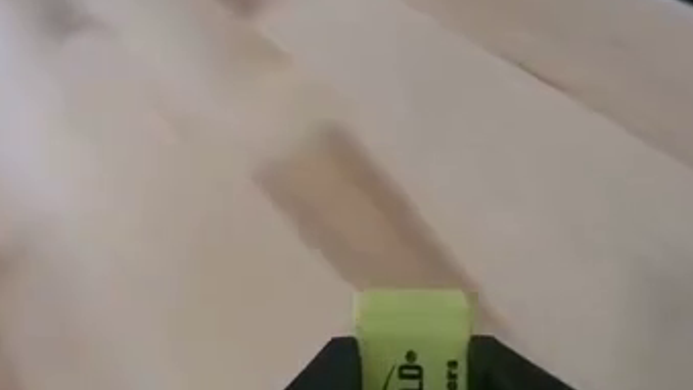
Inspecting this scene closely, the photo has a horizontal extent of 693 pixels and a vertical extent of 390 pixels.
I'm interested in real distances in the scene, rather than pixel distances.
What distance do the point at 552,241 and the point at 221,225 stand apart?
9.3 cm

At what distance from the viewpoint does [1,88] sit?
270 mm

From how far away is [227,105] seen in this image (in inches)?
8.98

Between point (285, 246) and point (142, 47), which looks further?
point (142, 47)

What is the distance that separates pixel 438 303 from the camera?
110 mm

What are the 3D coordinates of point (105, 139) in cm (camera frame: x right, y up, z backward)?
(-8.3, 1.9, -23.3)

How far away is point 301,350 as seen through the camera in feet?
0.527

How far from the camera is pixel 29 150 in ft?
0.787

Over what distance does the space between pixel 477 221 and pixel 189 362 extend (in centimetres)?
8.2

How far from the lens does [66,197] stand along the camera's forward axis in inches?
8.62

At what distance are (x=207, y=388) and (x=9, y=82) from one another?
17.4 centimetres

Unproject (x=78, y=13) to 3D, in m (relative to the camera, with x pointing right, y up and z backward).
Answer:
(-0.113, 0.076, -0.292)

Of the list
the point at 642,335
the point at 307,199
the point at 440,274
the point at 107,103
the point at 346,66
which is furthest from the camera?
the point at 107,103

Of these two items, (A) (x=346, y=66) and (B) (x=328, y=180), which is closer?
(B) (x=328, y=180)

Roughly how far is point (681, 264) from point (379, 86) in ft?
0.347

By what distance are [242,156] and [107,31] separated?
0.349 feet

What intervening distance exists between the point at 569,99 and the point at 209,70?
4.91 inches

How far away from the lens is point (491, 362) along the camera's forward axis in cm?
9.2

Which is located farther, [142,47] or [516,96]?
[142,47]

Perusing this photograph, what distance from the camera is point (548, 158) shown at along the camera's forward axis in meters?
0.179

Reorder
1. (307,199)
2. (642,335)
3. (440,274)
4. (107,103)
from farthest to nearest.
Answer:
(107,103) > (307,199) > (440,274) > (642,335)

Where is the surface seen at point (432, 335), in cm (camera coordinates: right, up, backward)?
(1.4, -2.3, -10.6)

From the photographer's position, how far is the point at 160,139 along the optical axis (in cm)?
22.5
